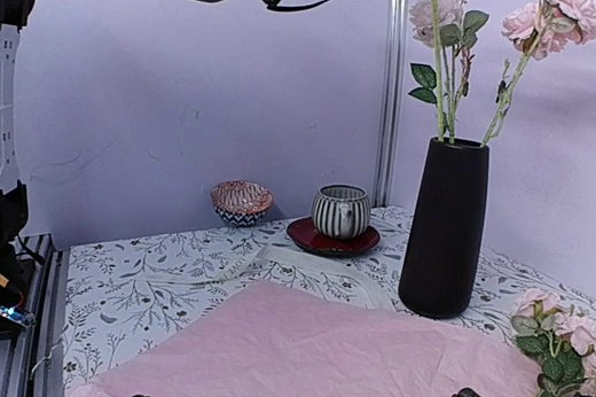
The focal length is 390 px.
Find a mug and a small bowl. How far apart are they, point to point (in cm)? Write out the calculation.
Mug: at (342, 208), depth ≈ 61.5 cm
Small bowl: at (242, 202), depth ≈ 71.7 cm
Gap across the image ≈ 17.3 cm
Depth gap = 71.7 - 61.5 = 10.2 cm
Distance = sqrt(gap across the image^2 + depth gap^2) = sqrt(17.3^2 + 10.2^2) = 20.1 cm
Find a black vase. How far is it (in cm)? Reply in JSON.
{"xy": [444, 248], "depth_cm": 42.4}
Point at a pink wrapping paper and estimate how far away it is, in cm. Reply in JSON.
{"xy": [290, 391], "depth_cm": 33.2}
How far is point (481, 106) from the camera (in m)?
0.657
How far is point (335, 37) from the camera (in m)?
0.758
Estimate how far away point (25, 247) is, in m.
0.533
